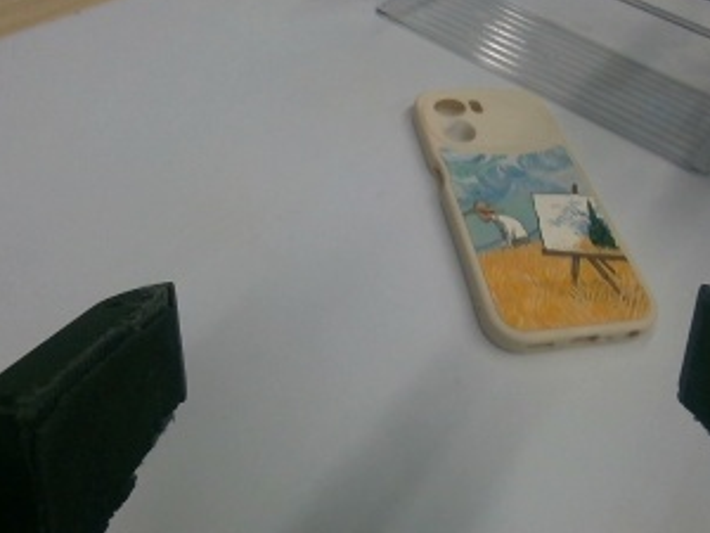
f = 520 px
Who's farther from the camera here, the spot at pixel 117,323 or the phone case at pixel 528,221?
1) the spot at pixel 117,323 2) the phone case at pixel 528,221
2
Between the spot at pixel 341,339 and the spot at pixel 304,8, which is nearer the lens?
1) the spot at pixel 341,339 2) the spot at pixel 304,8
1
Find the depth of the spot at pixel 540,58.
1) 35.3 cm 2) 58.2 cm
1
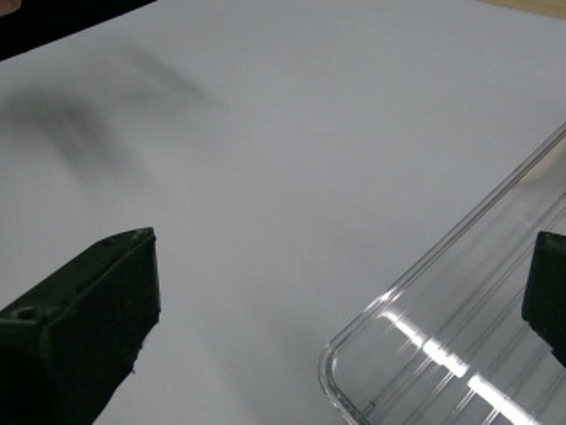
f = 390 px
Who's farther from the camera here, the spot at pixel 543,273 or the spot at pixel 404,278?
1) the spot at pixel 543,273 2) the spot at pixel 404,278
2
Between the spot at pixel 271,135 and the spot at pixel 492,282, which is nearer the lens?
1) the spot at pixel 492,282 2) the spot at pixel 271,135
1
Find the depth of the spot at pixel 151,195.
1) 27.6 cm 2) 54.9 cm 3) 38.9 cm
1
